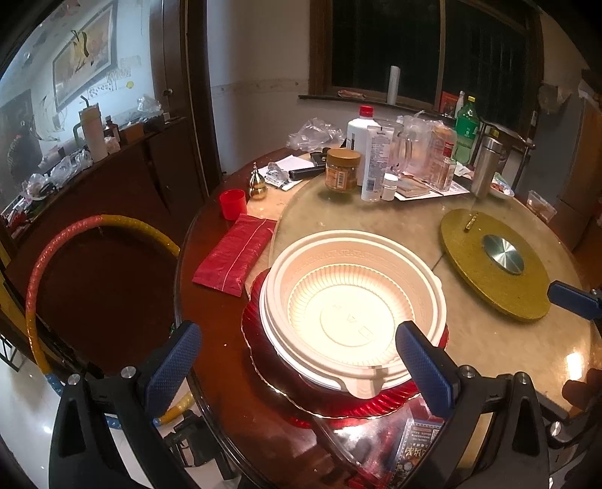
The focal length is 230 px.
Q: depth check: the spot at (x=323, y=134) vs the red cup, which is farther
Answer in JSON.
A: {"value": "spot at (x=323, y=134)"}
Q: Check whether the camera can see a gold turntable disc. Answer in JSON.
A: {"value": true}
